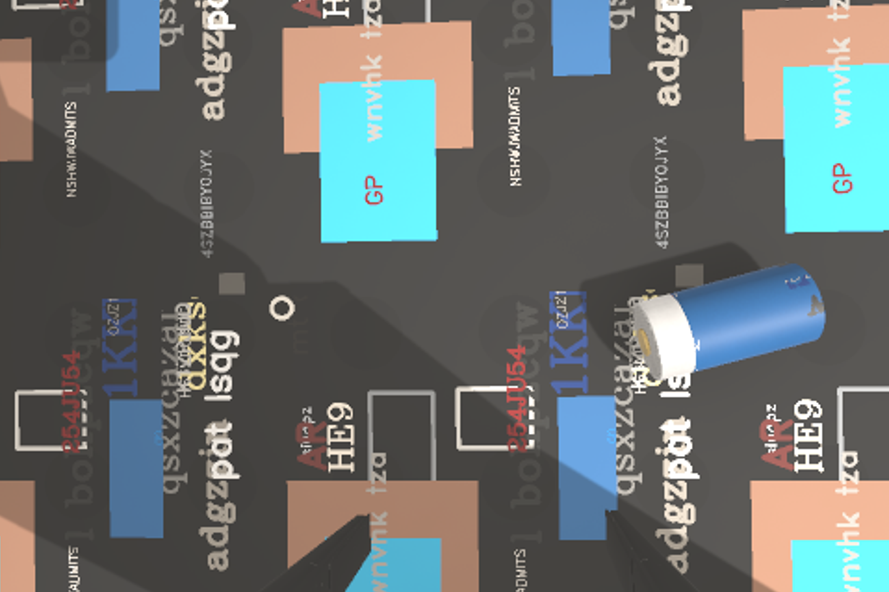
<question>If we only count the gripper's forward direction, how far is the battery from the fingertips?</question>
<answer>0.006 m in the pointing direction.</answer>
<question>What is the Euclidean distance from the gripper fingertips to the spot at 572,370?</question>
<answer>Close to 0.061 m.</answer>
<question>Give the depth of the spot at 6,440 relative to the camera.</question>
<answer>It's about 0.188 m away.</answer>
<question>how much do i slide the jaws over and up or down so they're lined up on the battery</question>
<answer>Jog 0.071 m right and 0.060 m up.</answer>
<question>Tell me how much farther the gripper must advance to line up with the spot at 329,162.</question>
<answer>0.032 m ahead.</answer>
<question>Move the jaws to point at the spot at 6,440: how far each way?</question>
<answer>Move the gripper 0.178 m left and 0.017 m up.</answer>
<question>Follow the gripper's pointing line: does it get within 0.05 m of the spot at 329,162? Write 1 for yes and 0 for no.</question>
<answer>0</answer>
